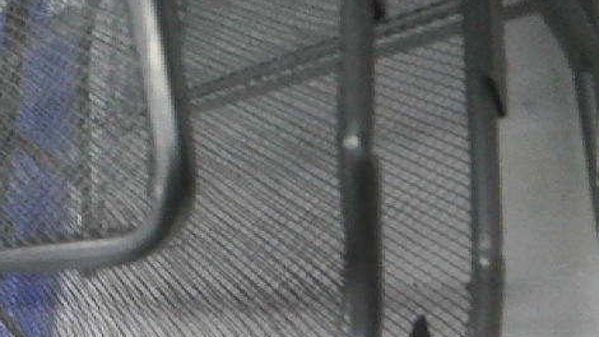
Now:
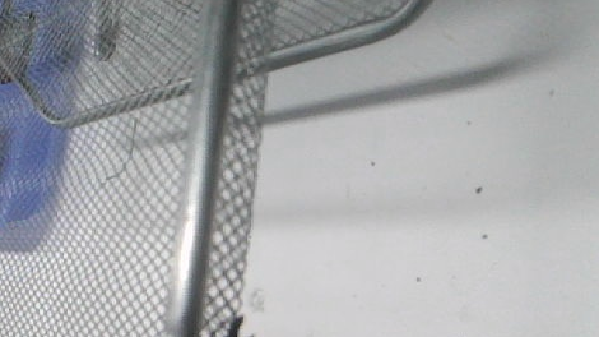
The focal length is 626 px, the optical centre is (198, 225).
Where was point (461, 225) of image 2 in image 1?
out of view
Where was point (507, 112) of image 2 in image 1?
out of view
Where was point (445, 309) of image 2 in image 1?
out of view
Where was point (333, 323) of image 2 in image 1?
out of view
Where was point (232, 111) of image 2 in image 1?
moved
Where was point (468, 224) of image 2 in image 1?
out of view
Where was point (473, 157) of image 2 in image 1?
out of view
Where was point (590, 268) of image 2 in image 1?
out of view
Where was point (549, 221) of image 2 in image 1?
out of view
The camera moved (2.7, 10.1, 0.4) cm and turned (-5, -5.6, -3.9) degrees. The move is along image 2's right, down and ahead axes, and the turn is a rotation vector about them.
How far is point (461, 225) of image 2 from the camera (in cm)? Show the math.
Match in image 1: out of view, so can't triangulate
Estimated depth ≈ 19.6 cm
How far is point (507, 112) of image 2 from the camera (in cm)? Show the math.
Match in image 1: out of view, so can't triangulate
Estimated depth ≈ 19.2 cm
